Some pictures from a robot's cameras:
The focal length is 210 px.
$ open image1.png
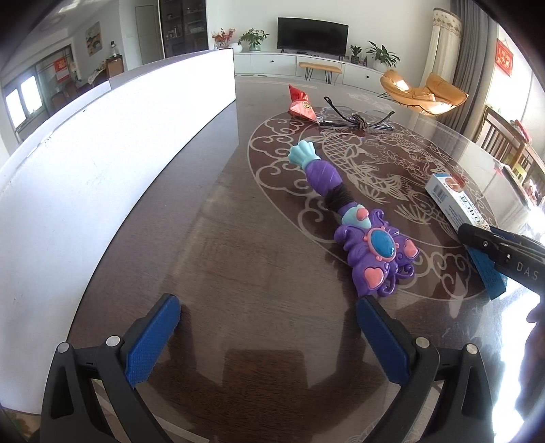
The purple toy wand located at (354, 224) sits 12.7 cm from the camera.
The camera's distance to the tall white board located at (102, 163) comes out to 11.1 cm.
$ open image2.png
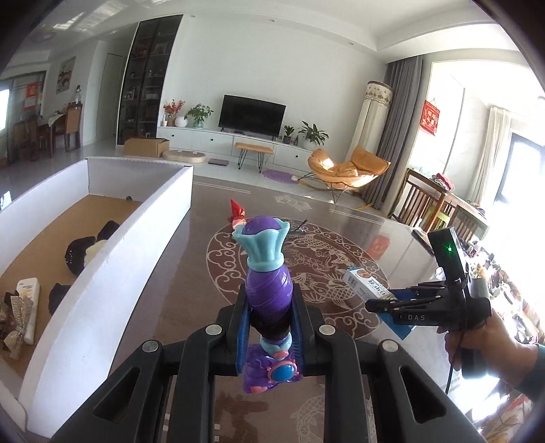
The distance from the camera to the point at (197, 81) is 231.6 cm.
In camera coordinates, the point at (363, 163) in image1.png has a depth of 20.1 cm.
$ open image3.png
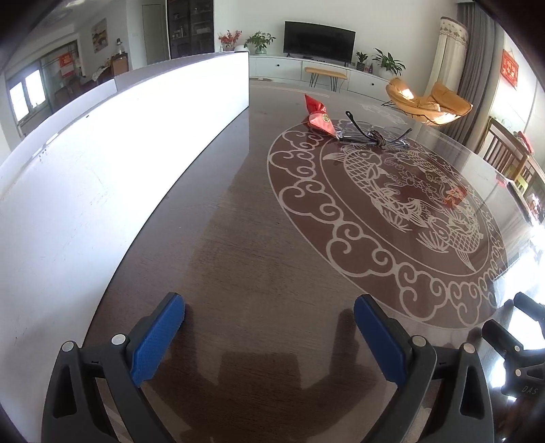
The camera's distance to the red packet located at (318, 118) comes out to 23.3 cm.
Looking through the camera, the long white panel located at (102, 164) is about 9.2 cm away.
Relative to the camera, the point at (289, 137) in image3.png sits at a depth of 24.0 cm.
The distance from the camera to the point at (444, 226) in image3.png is 16.3 cm.
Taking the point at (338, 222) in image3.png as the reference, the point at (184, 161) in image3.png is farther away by 2.7 cm.
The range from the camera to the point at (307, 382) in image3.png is 9.2 cm.
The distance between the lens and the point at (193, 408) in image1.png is 8.0 cm.
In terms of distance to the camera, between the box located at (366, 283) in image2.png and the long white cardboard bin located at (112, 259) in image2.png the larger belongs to the box.
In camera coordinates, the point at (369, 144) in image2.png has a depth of 243.4 cm.
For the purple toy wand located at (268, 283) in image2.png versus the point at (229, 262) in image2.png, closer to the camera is the purple toy wand located at (268, 283) in image2.png.
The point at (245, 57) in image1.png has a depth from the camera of 199.6 cm.
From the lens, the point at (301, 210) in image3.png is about 16.4 cm away.
